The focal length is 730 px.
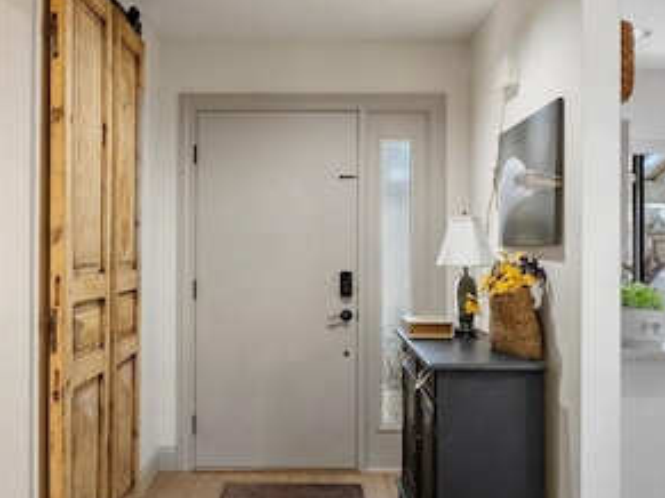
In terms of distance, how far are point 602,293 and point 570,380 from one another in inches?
12.6

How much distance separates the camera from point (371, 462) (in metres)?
4.20

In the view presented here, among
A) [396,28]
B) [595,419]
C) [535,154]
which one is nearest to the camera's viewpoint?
[595,419]

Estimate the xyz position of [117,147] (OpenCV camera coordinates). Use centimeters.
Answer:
(-89, -42, 297)

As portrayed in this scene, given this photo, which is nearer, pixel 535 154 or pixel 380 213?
pixel 535 154

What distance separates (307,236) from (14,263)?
2.08 metres

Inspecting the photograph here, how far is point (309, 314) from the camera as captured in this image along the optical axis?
4183mm

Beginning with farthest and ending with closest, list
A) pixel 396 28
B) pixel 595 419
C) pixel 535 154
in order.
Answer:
pixel 396 28, pixel 535 154, pixel 595 419

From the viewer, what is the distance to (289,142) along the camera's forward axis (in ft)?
13.8

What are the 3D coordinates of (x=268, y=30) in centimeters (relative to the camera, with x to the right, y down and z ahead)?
(-35, -118, 391)

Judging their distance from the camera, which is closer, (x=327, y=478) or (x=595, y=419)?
(x=595, y=419)

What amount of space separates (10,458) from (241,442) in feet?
6.51

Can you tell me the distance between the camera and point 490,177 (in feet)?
12.0

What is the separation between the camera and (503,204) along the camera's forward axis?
328cm

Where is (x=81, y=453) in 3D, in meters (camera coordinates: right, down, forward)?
(-0.90, 0.73, 2.56)

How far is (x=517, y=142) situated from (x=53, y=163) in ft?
6.04

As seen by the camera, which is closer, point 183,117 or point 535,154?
point 535,154

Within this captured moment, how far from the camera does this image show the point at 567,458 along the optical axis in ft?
8.16

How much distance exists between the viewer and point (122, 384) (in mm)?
3109

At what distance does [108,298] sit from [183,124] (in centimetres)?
159

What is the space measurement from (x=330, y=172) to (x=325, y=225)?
30cm

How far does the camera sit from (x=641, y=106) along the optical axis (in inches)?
194

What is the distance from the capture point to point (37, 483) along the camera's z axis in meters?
2.33
